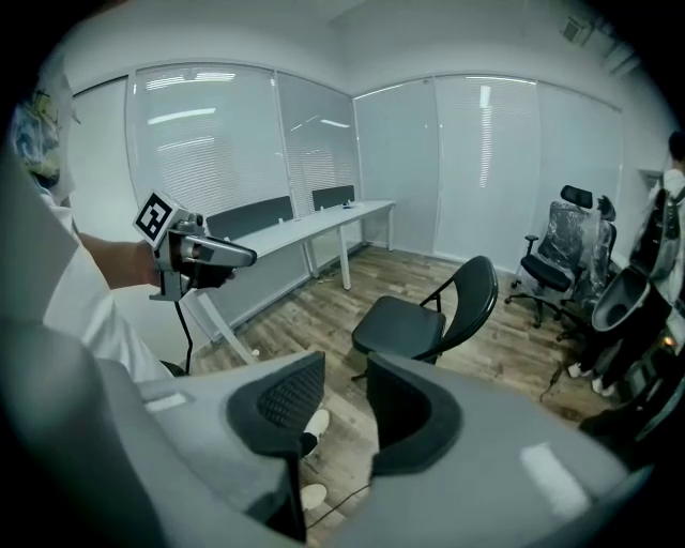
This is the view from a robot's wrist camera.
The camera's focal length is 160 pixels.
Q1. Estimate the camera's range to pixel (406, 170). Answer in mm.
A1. 1811mm

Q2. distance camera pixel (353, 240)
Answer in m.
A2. 2.576m

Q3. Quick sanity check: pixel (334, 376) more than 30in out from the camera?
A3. Yes

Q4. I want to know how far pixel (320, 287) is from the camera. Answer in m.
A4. 1.789m

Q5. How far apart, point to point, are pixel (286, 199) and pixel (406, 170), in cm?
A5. 154.2cm

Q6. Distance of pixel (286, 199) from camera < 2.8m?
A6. Yes

